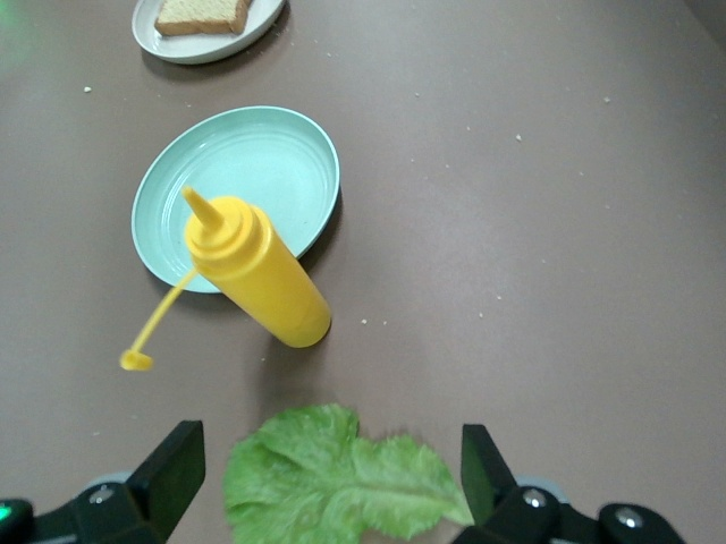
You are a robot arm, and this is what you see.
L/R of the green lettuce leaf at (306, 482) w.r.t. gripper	left
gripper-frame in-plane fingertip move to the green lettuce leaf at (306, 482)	left 28 mm; down 97 mm
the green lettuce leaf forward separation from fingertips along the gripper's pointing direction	123 mm
